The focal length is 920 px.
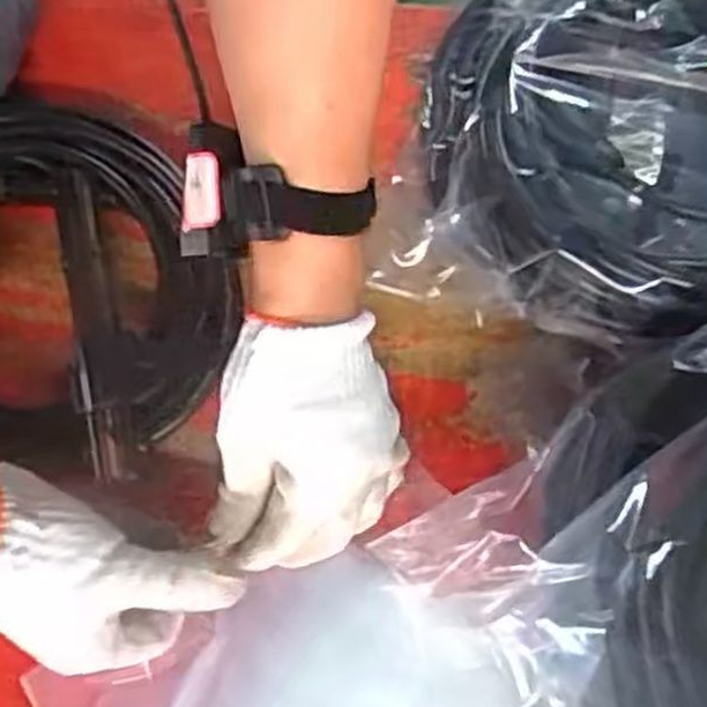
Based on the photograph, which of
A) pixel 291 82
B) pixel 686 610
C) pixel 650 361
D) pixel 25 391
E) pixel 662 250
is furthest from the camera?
pixel 25 391

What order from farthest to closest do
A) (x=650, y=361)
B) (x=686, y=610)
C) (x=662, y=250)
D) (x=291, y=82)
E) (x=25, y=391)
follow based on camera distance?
(x=25, y=391) > (x=662, y=250) > (x=650, y=361) > (x=291, y=82) > (x=686, y=610)

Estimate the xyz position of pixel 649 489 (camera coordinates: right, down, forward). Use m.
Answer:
(0.133, 0.061, 0.401)

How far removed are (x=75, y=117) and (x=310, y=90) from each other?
0.746ft

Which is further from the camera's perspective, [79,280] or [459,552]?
[79,280]

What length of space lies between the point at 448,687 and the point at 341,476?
0.501 ft

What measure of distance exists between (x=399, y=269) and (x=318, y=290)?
0.146m

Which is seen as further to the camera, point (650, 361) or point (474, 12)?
point (474, 12)

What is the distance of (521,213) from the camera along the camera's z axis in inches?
19.96

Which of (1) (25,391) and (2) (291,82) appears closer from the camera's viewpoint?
(2) (291,82)

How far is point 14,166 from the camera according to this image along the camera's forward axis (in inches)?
23.89

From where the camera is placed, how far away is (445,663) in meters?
0.527

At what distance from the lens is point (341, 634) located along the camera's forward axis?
1.791 ft

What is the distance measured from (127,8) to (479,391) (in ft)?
1.258

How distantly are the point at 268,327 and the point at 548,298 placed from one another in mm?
167

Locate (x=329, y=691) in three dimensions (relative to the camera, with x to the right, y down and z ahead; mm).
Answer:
(-13, 197, 537)

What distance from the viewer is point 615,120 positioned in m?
0.574

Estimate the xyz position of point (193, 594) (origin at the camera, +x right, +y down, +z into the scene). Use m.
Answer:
(-0.079, 0.120, 0.466)

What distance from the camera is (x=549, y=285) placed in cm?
51.4

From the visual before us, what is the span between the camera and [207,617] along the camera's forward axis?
495 millimetres

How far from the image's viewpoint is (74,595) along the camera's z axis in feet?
1.490

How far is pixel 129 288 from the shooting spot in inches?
23.66

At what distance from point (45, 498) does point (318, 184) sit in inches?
7.99
